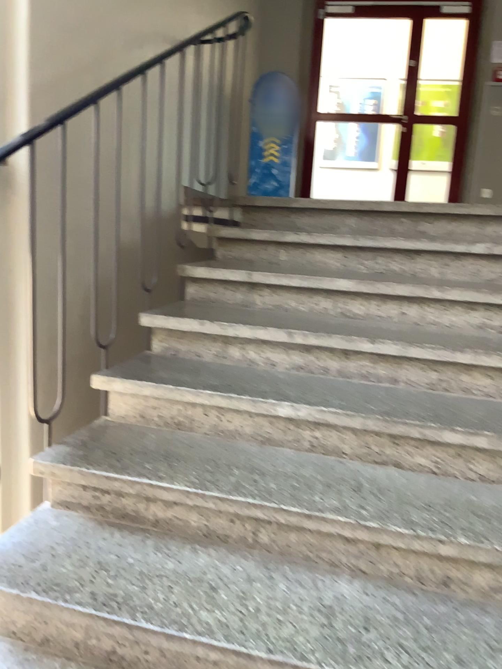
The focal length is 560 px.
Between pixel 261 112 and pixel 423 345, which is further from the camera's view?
pixel 261 112

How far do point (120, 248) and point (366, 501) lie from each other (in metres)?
1.62

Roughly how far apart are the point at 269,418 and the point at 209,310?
0.61 metres

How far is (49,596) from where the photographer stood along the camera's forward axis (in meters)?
1.25

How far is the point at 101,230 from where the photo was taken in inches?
97.0

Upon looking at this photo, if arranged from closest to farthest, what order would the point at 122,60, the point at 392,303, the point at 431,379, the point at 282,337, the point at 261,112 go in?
the point at 431,379 < the point at 282,337 < the point at 392,303 < the point at 122,60 < the point at 261,112

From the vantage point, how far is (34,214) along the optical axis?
6.29 feet

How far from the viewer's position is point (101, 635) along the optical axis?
1.23 metres

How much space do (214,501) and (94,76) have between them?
1.76m

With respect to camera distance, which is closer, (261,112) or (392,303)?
(392,303)

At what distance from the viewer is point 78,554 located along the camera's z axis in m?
1.39

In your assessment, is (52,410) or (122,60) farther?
(122,60)

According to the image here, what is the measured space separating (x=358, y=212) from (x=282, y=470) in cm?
151

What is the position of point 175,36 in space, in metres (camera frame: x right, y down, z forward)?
(-0.44, -1.72, 3.31)

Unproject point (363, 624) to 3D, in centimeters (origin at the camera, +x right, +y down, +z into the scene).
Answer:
(24, 64, 120)

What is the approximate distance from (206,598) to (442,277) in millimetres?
1572

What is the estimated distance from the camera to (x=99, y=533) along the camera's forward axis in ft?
4.91

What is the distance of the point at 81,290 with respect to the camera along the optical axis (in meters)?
2.14

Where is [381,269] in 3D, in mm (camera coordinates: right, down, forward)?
(552, -243, 2350)

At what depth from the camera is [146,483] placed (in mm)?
1470

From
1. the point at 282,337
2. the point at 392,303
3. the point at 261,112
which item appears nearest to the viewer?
the point at 282,337

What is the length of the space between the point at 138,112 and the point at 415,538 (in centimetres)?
233

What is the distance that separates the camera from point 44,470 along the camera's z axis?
159cm
